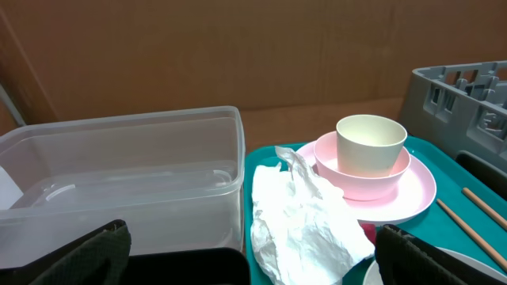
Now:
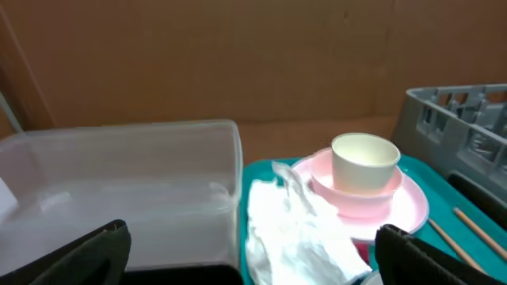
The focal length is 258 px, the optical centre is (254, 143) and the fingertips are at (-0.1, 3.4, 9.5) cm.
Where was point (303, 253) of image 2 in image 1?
[309, 236]
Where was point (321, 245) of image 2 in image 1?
[327, 228]
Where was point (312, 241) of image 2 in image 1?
[318, 224]
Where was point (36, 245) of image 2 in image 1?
[40, 234]
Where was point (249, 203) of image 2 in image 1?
[253, 188]
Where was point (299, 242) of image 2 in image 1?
[305, 225]
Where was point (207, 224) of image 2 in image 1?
[211, 209]
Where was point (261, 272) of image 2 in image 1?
[267, 256]
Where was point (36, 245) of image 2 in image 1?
[41, 235]
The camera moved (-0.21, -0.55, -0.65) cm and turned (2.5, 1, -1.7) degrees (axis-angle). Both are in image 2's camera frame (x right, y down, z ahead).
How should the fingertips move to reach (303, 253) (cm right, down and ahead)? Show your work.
Same point in image 1: (309, 236)
Lens distortion: small
Without the rotation = (309, 236) rotated by (-2.5, -1, 1.7) degrees = (302, 250)
Shift in y = 250 − 253 = -3 px, too small to triangulate
Depth ≈ 24.7 cm
Right of the camera = (x − centre x) × depth ÷ focal length = (303 − 254) × 24.7 ÷ 258 = 4.7 cm
Down from the camera = (y − centre y) × depth ÷ focal length = (253 − 143) × 24.7 ÷ 258 = 10.5 cm
Offset = (right, down, depth) − fingertips = (4.7, 10.5, 24.7) − (-0.1, 3.4, 9.5) = (4.8, 7.1, 15.2) cm
Between the fingers? no
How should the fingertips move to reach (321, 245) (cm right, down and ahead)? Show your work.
Same point in image 1: (327, 228)
Lens distortion: small
Without the rotation = (327, 228) rotated by (-2.5, -1, 1.7) degrees = (321, 242)
Shift in y = 242 − 245 = -3 px, too small to triangulate
Depth ≈ 24.0 cm
Right of the camera = (x − centre x) × depth ÷ focal length = (321 − 254) × 24.0 ÷ 258 = 6.2 cm
Down from the camera = (y − centre y) × depth ÷ focal length = (245 − 143) × 24.0 ÷ 258 = 9.5 cm
Offset = (right, down, depth) − fingertips = (6.2, 9.5, 24.0) − (-0.1, 3.4, 9.5) = (6.3, 6.1, 14.5) cm
Between the fingers? no
